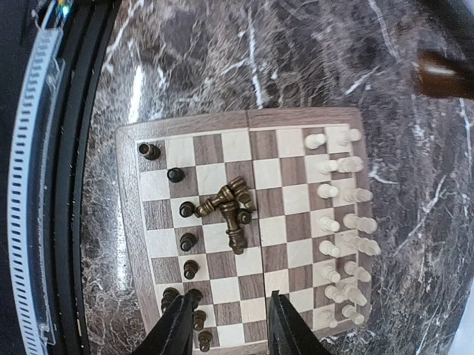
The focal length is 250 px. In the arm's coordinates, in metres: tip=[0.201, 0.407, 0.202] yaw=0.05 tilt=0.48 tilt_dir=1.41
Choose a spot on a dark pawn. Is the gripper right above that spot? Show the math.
Dark pawn: pixel (175, 174)
Going straight down, the gripper lands at: (214, 231)
Gap right in the image ≈ -0.038 m
Gap up in the image ≈ 0.059 m
Image right, in the arm's axes = (cos(yaw), sin(yaw)) = (cos(0.05), sin(0.05)) = (0.999, 0.050)
Image up, in the arm's axes = (-sin(yaw), cos(yaw)) = (-0.050, 0.999)
Move = gap right × image right + gap up × image up = -0.038 × (0.999, 0.050) + 0.059 × (-0.050, 0.999) = (-0.041, 0.057) m
Goal = tip + move = (0.201, 0.407) + (-0.041, 0.057) = (0.160, 0.464) m
Distance to move = √((-0.041)² + 0.057²) = 0.070 m
Lined up (within 0.02 m)? 0.070 ≥ 0.02, so no
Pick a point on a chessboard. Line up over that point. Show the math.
Chessboard: pixel (300, 158)
Going straight down, the gripper lands at: (214, 231)
Gap right in the image ≈ 0.093 m
Gap up in the image ≈ 0.076 m
Image right, in the arm's axes = (cos(yaw), sin(yaw)) = (cos(0.05), sin(0.05)) = (0.999, 0.050)
Image up, in the arm's axes = (-sin(yaw), cos(yaw)) = (-0.050, 0.999)
Move = gap right × image right + gap up × image up = 0.093 × (0.999, 0.050) + 0.076 × (-0.050, 0.999) = (0.089, 0.081) m
Goal = tip + move = (0.201, 0.407) + (0.089, 0.081) = (0.290, 0.488) m
Distance to move = √(0.089² + 0.081²) = 0.120 m
Lined up before the move (within 0.02 m)? 0.120 ≥ 0.02, so no
